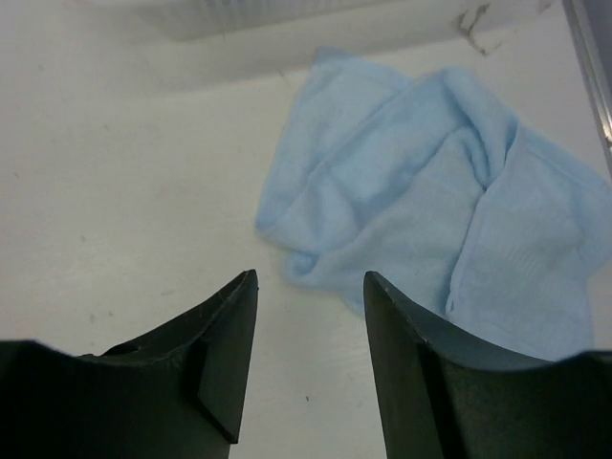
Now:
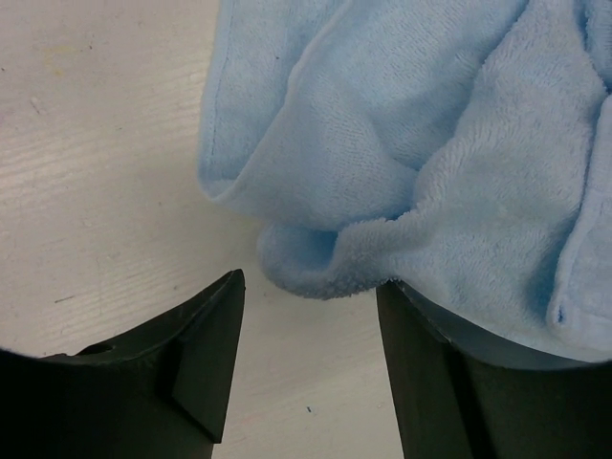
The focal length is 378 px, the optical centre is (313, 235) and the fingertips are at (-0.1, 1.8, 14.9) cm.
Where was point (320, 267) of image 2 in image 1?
[308, 273]
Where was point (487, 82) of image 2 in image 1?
[410, 185]
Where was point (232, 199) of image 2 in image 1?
[271, 235]
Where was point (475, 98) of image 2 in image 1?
[406, 192]
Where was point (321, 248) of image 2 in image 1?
[311, 264]
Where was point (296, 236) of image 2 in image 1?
[301, 258]
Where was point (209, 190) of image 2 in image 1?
[260, 230]
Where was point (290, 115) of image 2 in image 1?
[306, 195]
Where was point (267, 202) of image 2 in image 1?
[288, 238]
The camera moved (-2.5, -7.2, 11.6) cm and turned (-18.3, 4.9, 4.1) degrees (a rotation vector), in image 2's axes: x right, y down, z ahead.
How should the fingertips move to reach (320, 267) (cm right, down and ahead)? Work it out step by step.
In image 1: (308, 273)
Lens distortion: small
Without the rotation = (308, 273) rotated by (18.3, -4.9, -4.1) degrees = (273, 152)
Shift in y = 152 - 267 = -115 px
Pixels from centre = 152 - 235 = -83 px
Depth = (focal length * move down - pixels from centre * move ahead) / shift = (378 * (-7.2) - (-83) * 11.6) / (-115) = (-2721.6 - (-962.8)) / (-115) = -1758.8 / (-115) = 15.3 cm
Right of the camera = (x - centre x) * depth / focal length = (320 - 313) * 15.3 / 378 = 0.3 cm
Down from the camera = (y - centre y) * depth / focal length = (267 - 235) * 15.3 / 378 = 1.3 cm
From the fingertips = (right, down, depth) - fingertips = (0.3, 1.3, 15.3) - (-0.1, 1.8, 14.9) = (0.4, -0.5, 0.4) cm
Is that point where the fingertips would close? maybe
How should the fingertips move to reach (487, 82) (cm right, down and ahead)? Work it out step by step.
In image 1: (410, 185)
Lens distortion: small
Without the rotation = (410, 185) rotated by (18.3, -4.9, -4.1) degrees = (375, 48)
Shift in x = 375 - 487 = -112 px
Pixels from centre = 375 - 313 = 62 px
Depth = (focal length * move right - pixels from centre * move ahead) / shift = (378 * (-2.5) - 62 * 11.6) / (-112) = (-945 - 719.2) / (-112) = -1664.2 / (-112) = 14.9 cm
Right of the camera = (x - centre x) * depth / focal length = (487 - 313) * 14.9 / 378 = 6.9 cm
Down from the camera = (y - centre y) * depth / focal length = (82 - 235) * 14.9 / 378 = -6.0 cm
From the fingertips = (right, down, depth) - fingertips = (6.9, -6.0, 14.9) - (-0.1, 1.8, 14.9) = (7.0, -7.8, 0.0) cm
Is that point where the fingertips would close? no
